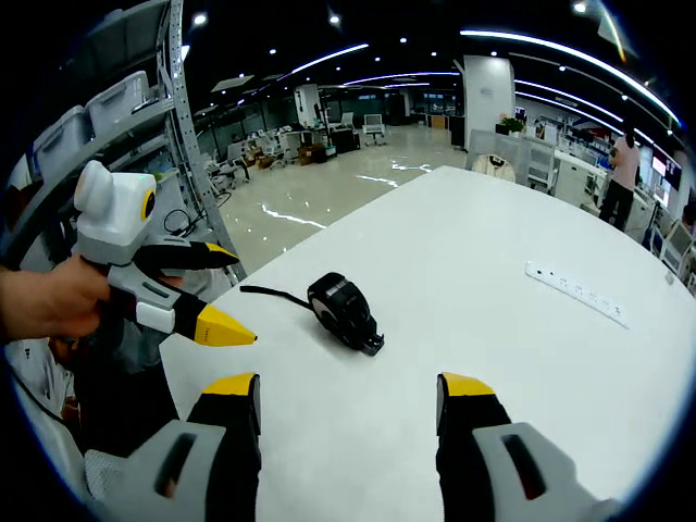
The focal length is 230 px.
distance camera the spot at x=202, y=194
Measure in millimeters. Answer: Approx. 648mm
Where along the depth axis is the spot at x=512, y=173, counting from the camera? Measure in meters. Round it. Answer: Approx. 1.11m
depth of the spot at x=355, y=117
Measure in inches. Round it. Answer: Approx. 206in
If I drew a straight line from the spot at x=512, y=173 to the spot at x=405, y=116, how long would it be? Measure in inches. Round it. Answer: Approx. 226in
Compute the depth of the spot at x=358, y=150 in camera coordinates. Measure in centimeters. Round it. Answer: Approx. 474cm
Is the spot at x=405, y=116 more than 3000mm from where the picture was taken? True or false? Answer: True
